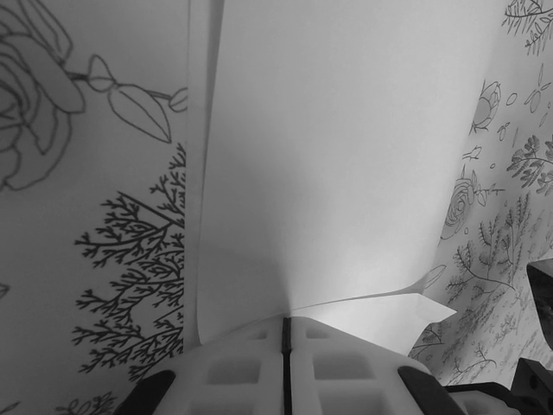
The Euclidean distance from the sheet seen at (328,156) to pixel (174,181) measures 0.039 metres.
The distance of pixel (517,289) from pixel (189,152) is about 0.259 metres.
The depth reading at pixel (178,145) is 0.061 metres.
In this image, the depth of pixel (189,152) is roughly 0.062 metres.
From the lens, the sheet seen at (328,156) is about 0.083 metres away.
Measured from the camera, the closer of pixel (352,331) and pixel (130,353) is pixel (130,353).
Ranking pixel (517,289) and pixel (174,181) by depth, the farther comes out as pixel (517,289).
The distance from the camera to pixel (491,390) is 0.154 metres.
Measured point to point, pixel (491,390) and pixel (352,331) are 0.091 metres apart.
